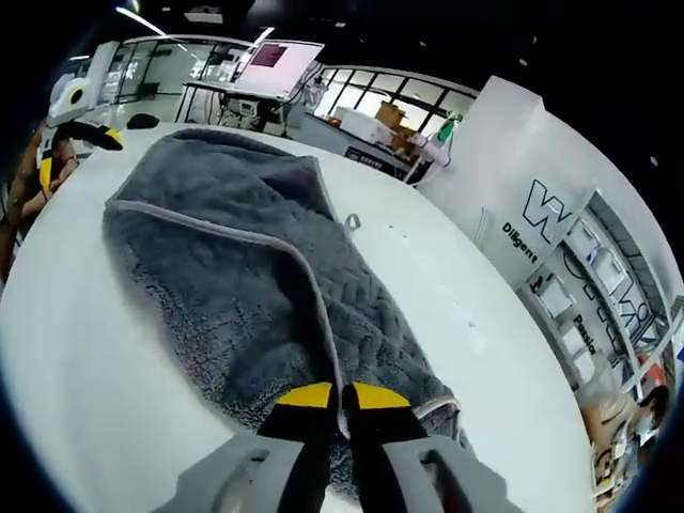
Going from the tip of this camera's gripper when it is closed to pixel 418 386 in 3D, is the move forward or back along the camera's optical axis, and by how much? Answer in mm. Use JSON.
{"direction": "forward", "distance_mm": 21}

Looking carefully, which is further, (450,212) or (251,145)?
(450,212)

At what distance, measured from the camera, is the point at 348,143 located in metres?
1.96

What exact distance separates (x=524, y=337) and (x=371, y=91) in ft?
18.82

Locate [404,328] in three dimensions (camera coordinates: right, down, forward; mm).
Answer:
(63, 55, 218)

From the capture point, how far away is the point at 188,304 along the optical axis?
0.416 feet

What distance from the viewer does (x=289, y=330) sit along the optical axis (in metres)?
0.15

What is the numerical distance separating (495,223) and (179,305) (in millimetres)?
2940

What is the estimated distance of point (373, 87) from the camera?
155.56 inches

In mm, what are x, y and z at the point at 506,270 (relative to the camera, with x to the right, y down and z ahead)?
(1957, -39, 2187)

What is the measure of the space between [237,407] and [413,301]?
0.24 meters

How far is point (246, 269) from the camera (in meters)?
0.17

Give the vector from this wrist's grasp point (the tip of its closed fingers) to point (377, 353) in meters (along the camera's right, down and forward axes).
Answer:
(0.017, 0.008, 0.044)

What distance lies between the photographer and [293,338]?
0.15 meters

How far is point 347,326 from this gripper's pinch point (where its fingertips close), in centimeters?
5.4

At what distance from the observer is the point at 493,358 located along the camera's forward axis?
0.941 feet

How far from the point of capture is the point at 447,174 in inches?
95.72

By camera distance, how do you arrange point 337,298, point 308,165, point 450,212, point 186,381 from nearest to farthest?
point 186,381, point 337,298, point 308,165, point 450,212

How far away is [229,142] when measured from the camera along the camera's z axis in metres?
0.35

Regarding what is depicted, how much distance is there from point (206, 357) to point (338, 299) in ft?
0.41

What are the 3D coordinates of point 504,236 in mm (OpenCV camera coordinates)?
(1953, -451, 2175)

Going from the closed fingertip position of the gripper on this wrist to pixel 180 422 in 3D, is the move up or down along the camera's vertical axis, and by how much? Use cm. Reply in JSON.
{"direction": "down", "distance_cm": 3.1}

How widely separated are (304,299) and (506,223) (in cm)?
286.3

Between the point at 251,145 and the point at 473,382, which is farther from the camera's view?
the point at 251,145

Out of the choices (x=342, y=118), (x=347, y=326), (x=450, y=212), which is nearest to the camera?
(x=347, y=326)

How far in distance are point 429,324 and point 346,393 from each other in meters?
0.20

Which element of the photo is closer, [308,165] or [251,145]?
[308,165]
